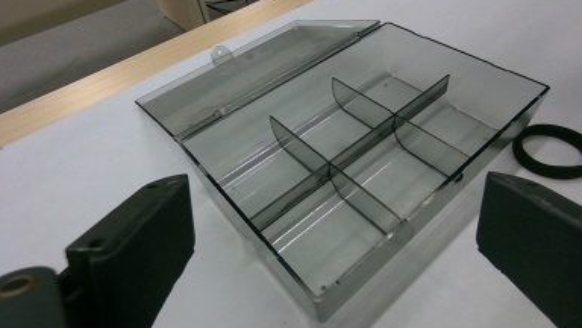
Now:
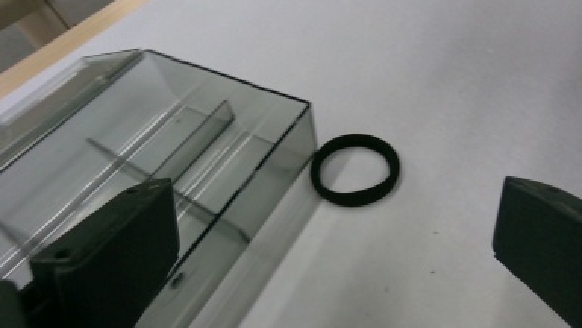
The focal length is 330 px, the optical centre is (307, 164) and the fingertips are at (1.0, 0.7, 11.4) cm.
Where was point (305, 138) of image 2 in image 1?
[529, 115]
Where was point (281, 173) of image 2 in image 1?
[499, 142]
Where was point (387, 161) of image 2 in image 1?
out of view
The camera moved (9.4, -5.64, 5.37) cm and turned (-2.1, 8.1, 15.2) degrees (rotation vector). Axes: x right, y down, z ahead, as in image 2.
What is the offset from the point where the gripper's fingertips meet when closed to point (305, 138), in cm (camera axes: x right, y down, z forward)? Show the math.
Same point in image 1: (529, 115)
Lens distortion: small
Corrected for the turn = (529, 115) rotated by (2.1, -8.1, -15.2) degrees = (449, 60)
Disparity in x = 449 − 305 = 144 px
Pixels from centre = 449 − 307 = 142 px
Depth = (focal length × move right − pixels from centre × move ahead) / disparity = (330 × 9.4 − 142 × 5.37) / 144 = (3102 − 762.54) / 144 = 2339.46 / 144 = 16.2 cm
Right of the camera = (x − centre x) × depth / focal length = (305 − 307) × 16.2 / 330 = -0.1 cm
Down from the camera = (y − centre y) × depth / focal length = (138 − 164) × 16.2 / 330 = -1.3 cm
Offset = (right, down, depth) − fingertips = (-0.1, -1.3, 16.2) − (1.0, 0.7, 11.4) = (-1.1, -2.0, 4.8) cm
If I closed now, would that point be between the fingertips? no
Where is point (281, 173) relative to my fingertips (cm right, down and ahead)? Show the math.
Same point in image 1: (499, 142)
Lens distortion: small
Corrected for the turn = (499, 142) rotated by (2.1, -8.1, -15.2) degrees = (429, 91)
Disparity in x = 429 − 281 = 148 px
Pixels from centre = 429 − 307 = 122 px
Depth = (focal length × move right − pixels from centre × move ahead) / disparity = (330 × 9.4 − 122 × 5.37) / 148 = (3102 − 655.14) / 148 = 2446.86 / 148 = 16.5 cm
Right of the camera = (x − centre x) × depth / focal length = (281 − 307) × 16.5 / 330 = -1.3 cm
Down from the camera = (y − centre y) × depth / focal length = (173 − 164) × 16.5 / 330 = 0.5 cm
Offset = (right, down, depth) − fingertips = (-1.3, 0.5, 16.5) − (1.0, 0.7, 11.4) = (-2.3, -0.2, 5.1) cm
If I closed now, would that point be between the fingertips? no
